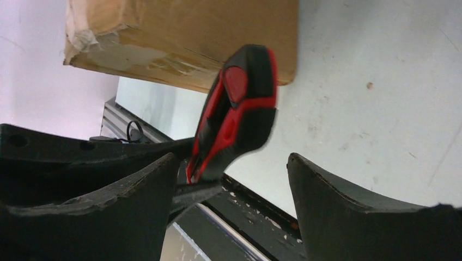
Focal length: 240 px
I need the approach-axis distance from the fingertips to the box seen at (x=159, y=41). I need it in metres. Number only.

0.083

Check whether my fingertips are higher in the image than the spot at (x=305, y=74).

nope

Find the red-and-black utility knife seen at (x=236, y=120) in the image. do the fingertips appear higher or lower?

lower

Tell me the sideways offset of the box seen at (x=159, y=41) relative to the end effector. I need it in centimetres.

5.5 to the left

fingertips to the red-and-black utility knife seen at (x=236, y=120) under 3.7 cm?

nope

